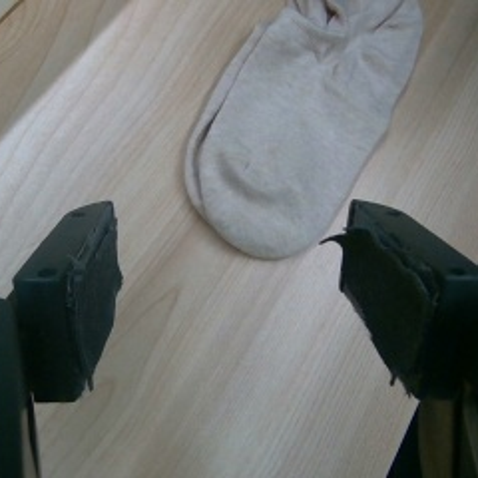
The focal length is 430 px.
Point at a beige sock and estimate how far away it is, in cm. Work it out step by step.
Location: (293, 122)
Endpoints: (227, 66), (372, 150)
Span in pixels = √((372 − 227)² + (150 − 66)²) = 168 px
True span ≈ 9.1 cm
Distance from the camera = focal length × true span ÷ span in pixels = 430 × 9.1 ÷ 168 = 23.3 cm
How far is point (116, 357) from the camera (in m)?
0.188
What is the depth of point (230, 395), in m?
0.191
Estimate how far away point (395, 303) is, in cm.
8.4
